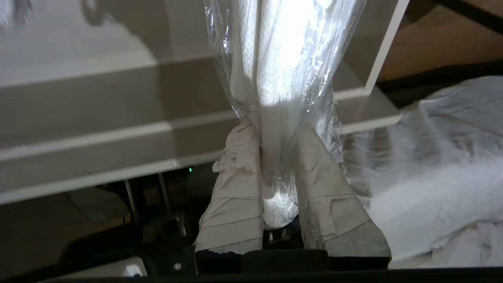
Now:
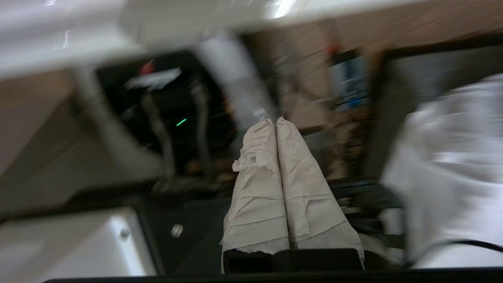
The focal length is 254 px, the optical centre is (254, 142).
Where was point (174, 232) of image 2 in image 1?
[174, 268]
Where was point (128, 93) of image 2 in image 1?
hidden
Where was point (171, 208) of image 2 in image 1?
[172, 252]
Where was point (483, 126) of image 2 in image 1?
[361, 159]
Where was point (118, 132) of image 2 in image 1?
hidden
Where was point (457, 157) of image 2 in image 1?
[348, 180]
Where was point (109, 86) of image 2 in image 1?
hidden
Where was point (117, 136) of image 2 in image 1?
hidden
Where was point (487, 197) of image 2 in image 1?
[365, 206]
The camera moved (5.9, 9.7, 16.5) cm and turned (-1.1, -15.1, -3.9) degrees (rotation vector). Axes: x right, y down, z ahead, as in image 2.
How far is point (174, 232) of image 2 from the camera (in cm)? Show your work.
Match in image 1: (174, 268)
Lens distortion: small
Corrected for the turn = (174, 268) rotated by (1.1, 15.1, 3.9) degrees = (236, 253)
Disparity in x = 236 - 174 = 62 px
Pixels from centre = 236 - 254 = -18 px
Depth = (focal length × move right - pixels from centre × move ahead) / disparity = (254 × 5.9 - (-18) × 16.5) / 62 = (1498.6 - (-297)) / 62 = 1795.6 / 62 = 29.0 cm
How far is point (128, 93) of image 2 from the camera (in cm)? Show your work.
Match in image 1: hidden, so can't triangulate
Depth ≈ 66.8 cm
